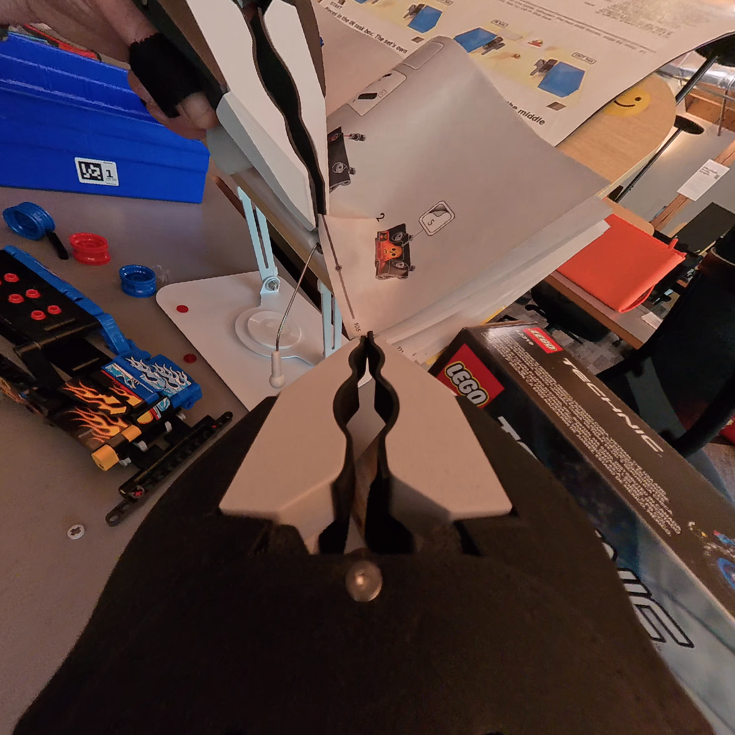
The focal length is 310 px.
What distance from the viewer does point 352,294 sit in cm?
15.7

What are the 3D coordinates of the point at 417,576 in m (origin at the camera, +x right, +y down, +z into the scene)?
(0.008, 0.034, 0.050)

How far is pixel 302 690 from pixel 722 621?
131 mm

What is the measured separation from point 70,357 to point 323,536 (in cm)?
21.2

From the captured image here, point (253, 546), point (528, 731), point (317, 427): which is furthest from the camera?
point (317, 427)

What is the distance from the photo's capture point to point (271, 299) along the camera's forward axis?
399 mm

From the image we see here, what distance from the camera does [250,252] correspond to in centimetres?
46.6

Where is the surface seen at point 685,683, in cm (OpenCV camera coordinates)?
(10.3, 10.2, 10.0)

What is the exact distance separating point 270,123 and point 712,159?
703.2 cm

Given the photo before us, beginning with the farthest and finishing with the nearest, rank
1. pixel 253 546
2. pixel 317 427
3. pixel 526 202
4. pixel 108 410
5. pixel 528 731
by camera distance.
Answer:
pixel 108 410, pixel 526 202, pixel 317 427, pixel 253 546, pixel 528 731

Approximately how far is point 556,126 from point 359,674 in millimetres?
262

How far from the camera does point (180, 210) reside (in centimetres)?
46.8

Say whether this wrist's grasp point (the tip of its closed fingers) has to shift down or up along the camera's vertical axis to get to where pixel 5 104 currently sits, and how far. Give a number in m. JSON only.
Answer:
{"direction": "up", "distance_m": 0.249}

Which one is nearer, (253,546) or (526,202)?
(253,546)

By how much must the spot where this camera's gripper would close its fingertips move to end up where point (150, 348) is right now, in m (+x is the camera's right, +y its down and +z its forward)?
(-0.207, -0.004, 0.140)

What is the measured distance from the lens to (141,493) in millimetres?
199

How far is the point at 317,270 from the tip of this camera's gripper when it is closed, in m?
0.071

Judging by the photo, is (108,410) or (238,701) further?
(108,410)

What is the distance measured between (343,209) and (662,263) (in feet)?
5.053

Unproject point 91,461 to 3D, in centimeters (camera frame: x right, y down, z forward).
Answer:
(-19.3, 6.6, 21.5)

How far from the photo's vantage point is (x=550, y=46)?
20.8 cm

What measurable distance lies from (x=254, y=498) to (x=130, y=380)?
0.612 feet

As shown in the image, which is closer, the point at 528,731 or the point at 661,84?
the point at 528,731

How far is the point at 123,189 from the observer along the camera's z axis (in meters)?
0.425

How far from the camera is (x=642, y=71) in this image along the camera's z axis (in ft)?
0.613

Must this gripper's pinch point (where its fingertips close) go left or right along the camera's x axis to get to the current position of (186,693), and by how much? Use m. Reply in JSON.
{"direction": "left", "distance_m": 0.023}

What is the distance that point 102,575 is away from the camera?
0.593 feet
